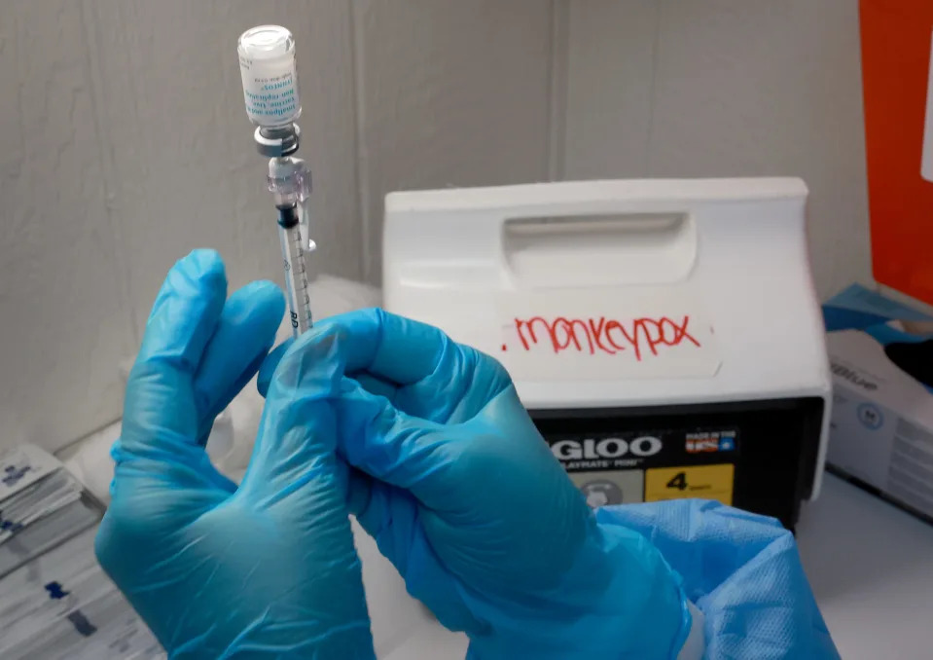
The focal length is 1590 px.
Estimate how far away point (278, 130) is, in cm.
44.3
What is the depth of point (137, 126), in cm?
62.7
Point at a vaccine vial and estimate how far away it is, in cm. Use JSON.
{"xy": [269, 76], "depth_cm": 42.9}
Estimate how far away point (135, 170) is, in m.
0.63
